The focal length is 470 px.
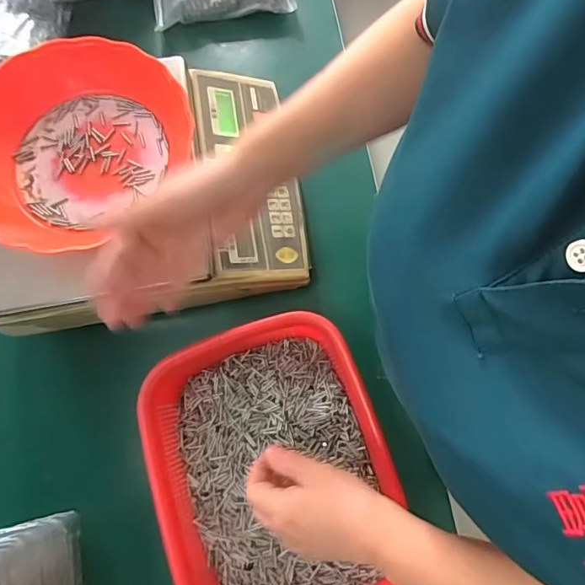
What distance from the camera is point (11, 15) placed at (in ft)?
1.951

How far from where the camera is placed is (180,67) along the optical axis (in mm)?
503

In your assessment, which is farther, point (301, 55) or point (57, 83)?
point (301, 55)

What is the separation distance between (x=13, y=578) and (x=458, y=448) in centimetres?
38.8

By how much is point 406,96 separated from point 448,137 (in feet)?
0.546

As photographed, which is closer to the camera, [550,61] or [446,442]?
[550,61]

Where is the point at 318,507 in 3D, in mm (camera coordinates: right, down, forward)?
(20, 149, 349)

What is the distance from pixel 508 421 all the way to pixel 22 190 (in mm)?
473

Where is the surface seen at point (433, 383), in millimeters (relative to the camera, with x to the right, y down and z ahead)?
(62, 39, 204)

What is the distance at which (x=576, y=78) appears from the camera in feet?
0.478

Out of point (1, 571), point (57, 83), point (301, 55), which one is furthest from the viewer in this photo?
point (301, 55)

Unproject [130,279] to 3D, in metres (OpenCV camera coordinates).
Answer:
(-0.119, -0.011, 0.368)

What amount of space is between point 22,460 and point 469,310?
517 mm

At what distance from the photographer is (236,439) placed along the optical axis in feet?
1.647

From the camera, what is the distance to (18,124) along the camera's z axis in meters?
0.476

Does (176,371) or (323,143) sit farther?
(176,371)

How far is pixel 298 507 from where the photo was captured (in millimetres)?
354

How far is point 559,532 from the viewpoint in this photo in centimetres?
16.7

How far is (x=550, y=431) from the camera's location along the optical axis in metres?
0.163

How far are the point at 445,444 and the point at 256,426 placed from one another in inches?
12.70

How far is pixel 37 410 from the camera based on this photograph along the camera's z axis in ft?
1.790

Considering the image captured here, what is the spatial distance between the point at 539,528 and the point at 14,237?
1.408 feet

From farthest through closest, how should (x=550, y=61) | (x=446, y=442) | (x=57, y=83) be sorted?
(x=57, y=83)
(x=446, y=442)
(x=550, y=61)
